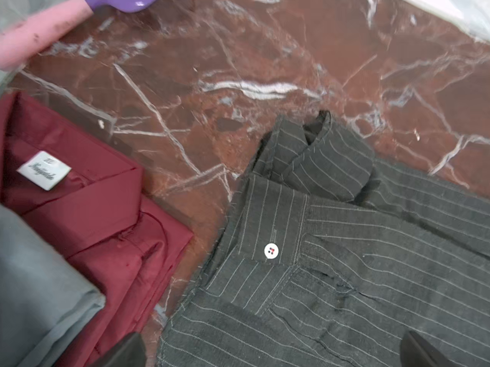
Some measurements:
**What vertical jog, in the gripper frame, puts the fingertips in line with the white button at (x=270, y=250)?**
Move the gripper 42mm down.

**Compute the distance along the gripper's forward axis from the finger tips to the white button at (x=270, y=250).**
About 111mm.

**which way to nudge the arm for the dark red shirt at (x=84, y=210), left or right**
I'm going with left.

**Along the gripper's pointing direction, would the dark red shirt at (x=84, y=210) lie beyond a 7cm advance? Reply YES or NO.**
YES

